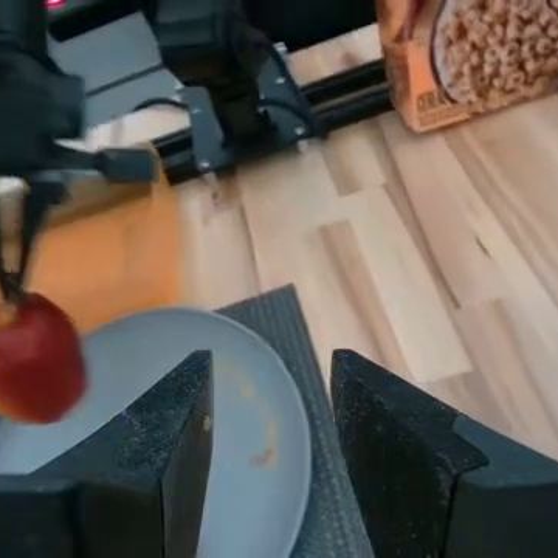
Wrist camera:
Q1. Which side border of the image, left or right, has less space between it and the round red apple?
A1. left

Q2. In standard image coordinates, is the x value of the round red apple less than half the image width?
A2. yes

